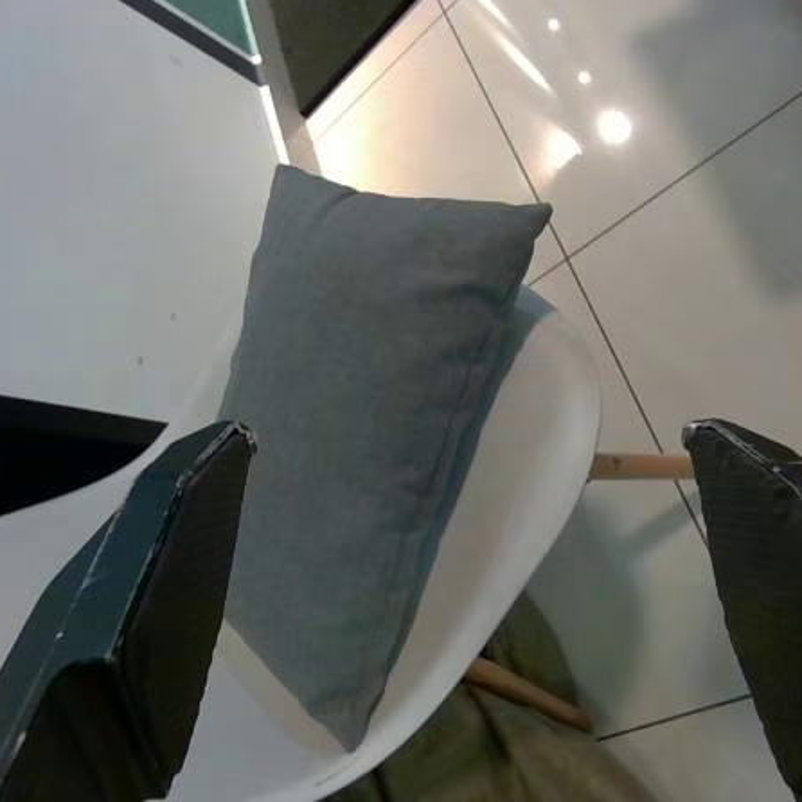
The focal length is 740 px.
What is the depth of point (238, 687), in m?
0.622
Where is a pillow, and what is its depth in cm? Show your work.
Position in the image: (380, 299)
Edge pixels: (259, 657), (411, 199)
Size in pixels = sqrt((411 - 259)^2 + (657 - 199)^2) = 483 px
Actual size: about 37.2 cm
Depth = focal length * actual size / size in pixels = 740 * 37.2 / 483 = 57.0 cm
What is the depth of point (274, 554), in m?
0.553
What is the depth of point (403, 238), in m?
0.530
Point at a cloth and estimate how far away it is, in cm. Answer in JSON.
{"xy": [482, 748], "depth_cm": 71.2}
